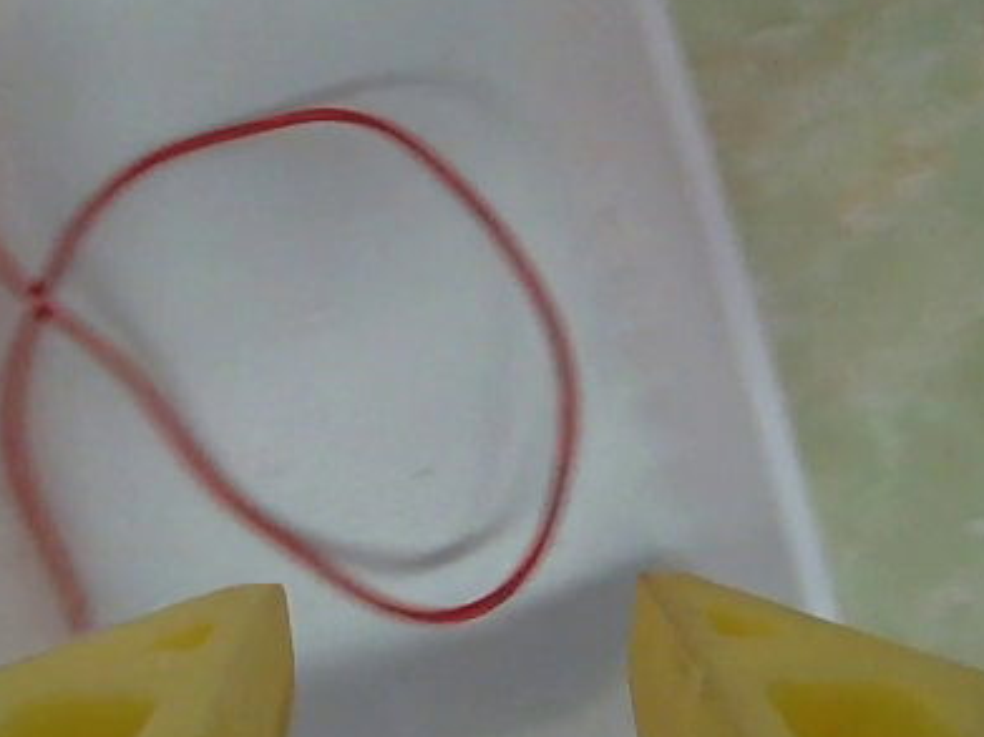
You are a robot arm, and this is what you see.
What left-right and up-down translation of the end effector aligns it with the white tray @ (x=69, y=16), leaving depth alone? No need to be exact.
About 10 centimetres to the left and 2 centimetres up.
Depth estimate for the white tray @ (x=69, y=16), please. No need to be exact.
Depth: 25 centimetres.
